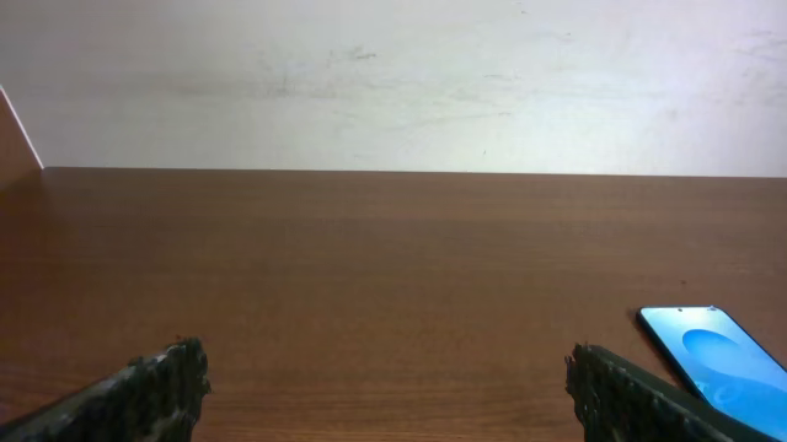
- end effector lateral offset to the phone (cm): 25 to the right
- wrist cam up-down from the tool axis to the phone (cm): 16 down
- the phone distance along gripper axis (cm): 14
